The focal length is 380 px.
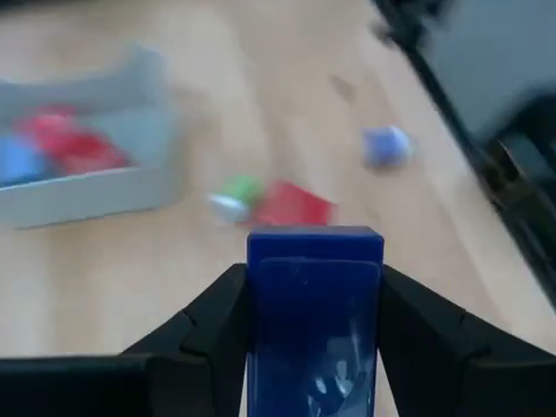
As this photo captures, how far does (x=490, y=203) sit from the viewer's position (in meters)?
0.341

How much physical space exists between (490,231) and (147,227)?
1.022ft

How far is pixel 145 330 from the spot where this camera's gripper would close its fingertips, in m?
0.247

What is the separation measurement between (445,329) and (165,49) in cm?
44.8

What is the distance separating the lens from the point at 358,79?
408 mm

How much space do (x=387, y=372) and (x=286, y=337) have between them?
0.083 ft

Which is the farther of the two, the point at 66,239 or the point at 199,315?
the point at 66,239

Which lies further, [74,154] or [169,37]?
[169,37]

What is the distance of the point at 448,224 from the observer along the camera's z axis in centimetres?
34.0

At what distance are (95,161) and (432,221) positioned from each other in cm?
31.5

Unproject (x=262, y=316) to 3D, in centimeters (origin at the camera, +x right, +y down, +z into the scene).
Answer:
(-0.4, 2.6, 9.0)

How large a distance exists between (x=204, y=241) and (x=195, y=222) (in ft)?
0.067

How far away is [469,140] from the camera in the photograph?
0.370 m

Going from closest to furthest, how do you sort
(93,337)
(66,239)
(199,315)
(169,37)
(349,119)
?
(199,315) < (93,337) < (66,239) < (349,119) < (169,37)

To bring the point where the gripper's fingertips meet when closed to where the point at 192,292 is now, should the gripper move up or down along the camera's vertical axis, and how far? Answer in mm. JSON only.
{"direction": "down", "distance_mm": 52}

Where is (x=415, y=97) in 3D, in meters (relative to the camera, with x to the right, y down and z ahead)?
(0.144, -0.116, 0.396)

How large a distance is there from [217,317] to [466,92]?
0.409 m

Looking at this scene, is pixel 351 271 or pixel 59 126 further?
pixel 59 126

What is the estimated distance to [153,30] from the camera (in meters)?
0.444

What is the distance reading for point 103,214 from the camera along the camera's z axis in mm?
351

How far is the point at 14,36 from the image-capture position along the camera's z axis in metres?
0.446

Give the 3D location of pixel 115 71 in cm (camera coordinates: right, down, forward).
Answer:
(-15.3, -12.9, 34.9)

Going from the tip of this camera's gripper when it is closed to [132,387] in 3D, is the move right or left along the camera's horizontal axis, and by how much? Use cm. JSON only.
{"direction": "left", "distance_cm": 2.3}

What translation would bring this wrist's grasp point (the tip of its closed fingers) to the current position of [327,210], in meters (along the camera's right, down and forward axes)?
(0.033, -0.019, 0.215)

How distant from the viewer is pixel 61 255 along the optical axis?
1.102ft

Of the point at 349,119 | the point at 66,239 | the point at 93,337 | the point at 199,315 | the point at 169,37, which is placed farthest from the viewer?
the point at 169,37

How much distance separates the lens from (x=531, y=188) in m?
0.301
